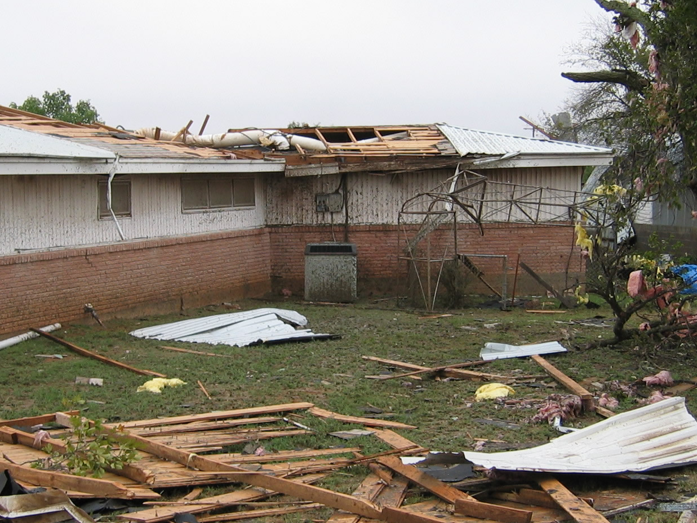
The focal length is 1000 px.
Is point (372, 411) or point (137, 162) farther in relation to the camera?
point (137, 162)

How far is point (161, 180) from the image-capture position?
805 inches

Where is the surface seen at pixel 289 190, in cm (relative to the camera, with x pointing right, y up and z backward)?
(-143, 171, -2436)

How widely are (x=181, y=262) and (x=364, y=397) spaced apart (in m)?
9.67

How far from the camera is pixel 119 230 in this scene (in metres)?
19.0

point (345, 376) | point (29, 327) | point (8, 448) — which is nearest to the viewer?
point (8, 448)

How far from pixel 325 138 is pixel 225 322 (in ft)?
29.4

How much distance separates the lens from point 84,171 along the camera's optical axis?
17088 millimetres

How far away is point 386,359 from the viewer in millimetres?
14688

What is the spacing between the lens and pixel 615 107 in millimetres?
41234

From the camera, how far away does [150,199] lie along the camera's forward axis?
2008cm

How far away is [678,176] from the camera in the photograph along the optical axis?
54.8 ft

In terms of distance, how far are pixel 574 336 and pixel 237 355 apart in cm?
573

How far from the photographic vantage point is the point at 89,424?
324 inches

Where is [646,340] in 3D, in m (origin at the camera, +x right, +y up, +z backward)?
(4.26, -1.13, -14.36)

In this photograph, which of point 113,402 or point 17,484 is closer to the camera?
point 17,484

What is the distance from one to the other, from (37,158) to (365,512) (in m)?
10.2

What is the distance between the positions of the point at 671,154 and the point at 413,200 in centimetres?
672

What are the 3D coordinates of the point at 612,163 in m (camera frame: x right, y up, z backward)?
(4.11, 1.52, -15.70)

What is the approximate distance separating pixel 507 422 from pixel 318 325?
8725mm

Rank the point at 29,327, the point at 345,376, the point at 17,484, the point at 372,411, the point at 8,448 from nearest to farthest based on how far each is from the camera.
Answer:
the point at 17,484, the point at 8,448, the point at 372,411, the point at 345,376, the point at 29,327

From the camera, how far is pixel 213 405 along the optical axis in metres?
11.4

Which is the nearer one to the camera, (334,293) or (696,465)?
(696,465)
